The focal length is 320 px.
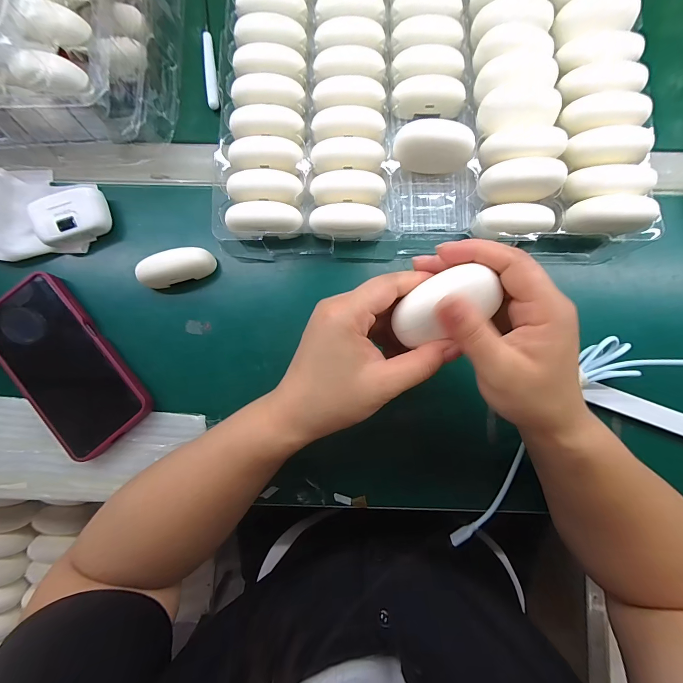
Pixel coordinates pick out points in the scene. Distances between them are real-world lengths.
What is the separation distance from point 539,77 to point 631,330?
24.3cm

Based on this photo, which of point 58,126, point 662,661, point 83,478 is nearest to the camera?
point 662,661

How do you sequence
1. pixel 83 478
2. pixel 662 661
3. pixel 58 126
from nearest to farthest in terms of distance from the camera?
pixel 662 661 < pixel 58 126 < pixel 83 478

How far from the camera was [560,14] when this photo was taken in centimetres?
28.8

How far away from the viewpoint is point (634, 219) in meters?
0.270

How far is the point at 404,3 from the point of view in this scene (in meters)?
0.303

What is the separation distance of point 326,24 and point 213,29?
12.0 cm

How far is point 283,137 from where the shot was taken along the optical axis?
287mm

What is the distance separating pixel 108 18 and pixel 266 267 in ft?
0.728

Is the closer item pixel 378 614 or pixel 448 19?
pixel 378 614

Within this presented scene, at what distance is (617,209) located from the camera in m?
0.268

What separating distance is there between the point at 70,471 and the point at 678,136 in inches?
30.72

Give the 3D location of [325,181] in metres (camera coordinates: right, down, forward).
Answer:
(-0.015, -0.144, 0.284)

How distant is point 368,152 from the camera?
28.7 cm

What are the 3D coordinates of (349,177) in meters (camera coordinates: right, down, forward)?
(0.008, -0.148, 0.285)

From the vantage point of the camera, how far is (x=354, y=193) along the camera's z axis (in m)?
0.286

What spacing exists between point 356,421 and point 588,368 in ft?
0.699

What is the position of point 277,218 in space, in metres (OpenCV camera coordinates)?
(-0.057, -0.109, 0.282)

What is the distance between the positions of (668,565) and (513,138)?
1.129 ft

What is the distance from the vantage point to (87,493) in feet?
0.949

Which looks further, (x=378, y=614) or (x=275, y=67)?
(x=275, y=67)

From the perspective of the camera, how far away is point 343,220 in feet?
0.921
